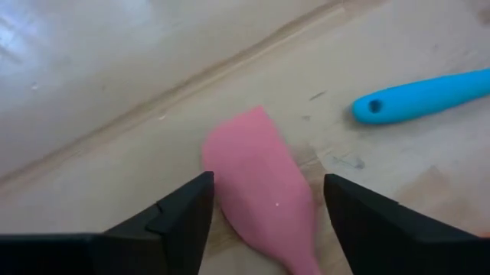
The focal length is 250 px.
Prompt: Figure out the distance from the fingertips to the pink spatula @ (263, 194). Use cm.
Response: around 1.2 cm

